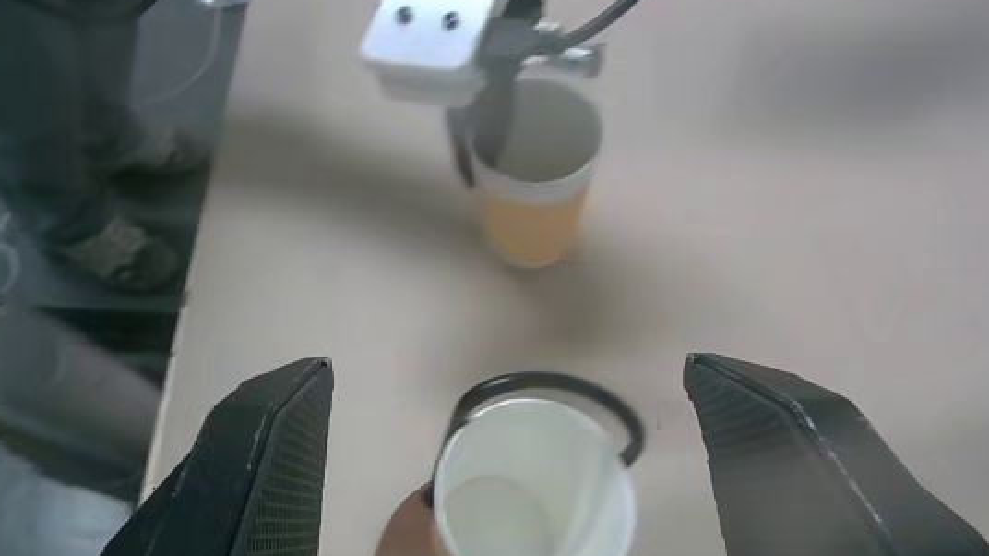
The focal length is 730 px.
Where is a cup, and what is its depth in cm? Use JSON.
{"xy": [530, 187], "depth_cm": 34.6}
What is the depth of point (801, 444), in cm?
7.3
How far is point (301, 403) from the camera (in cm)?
8.5
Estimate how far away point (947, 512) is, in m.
0.065
